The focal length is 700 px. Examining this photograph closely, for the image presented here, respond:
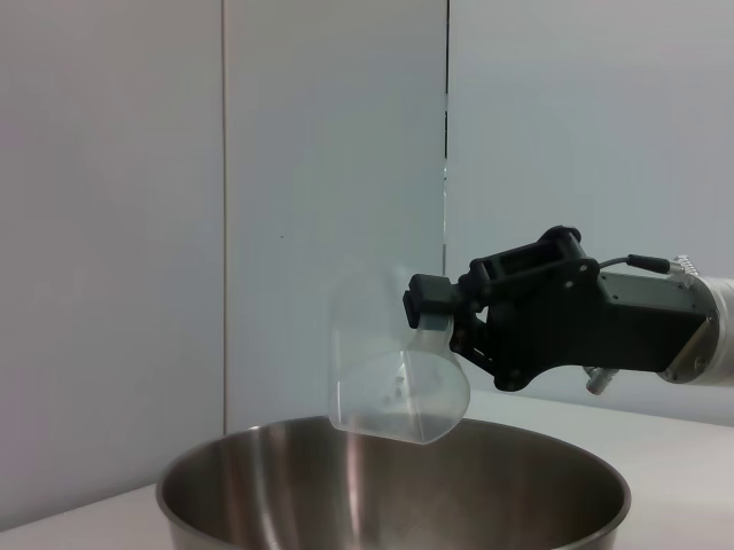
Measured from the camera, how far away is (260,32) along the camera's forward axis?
2.196 ft

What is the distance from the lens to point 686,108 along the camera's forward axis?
771 mm

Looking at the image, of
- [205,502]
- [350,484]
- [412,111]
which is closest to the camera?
[205,502]

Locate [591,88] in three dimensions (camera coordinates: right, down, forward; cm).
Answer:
(27.3, -22.4, 83.1)

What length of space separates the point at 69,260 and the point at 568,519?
38.5 cm

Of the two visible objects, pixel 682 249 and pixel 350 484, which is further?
pixel 682 249

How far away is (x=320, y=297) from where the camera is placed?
751 mm

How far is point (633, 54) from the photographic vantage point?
801 mm

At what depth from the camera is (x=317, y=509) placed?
0.402 meters

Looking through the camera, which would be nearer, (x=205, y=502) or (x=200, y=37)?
(x=205, y=502)

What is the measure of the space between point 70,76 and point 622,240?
0.604 m

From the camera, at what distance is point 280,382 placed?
0.706 metres

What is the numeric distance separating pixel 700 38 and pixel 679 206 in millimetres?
182

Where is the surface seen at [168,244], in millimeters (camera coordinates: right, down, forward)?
(-161, -28, 590)

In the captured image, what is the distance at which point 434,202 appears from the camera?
0.927m

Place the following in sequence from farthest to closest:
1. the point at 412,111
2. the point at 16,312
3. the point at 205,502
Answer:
the point at 412,111 → the point at 16,312 → the point at 205,502

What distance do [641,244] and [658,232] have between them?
0.075 feet

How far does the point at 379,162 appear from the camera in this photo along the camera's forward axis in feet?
2.713

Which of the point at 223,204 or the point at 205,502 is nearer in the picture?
the point at 205,502

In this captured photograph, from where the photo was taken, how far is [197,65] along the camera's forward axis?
0.609 metres

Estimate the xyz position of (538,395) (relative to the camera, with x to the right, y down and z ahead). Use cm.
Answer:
(22.5, 14.8, 88.1)

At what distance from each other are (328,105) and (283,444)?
0.448m

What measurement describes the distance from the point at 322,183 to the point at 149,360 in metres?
0.273
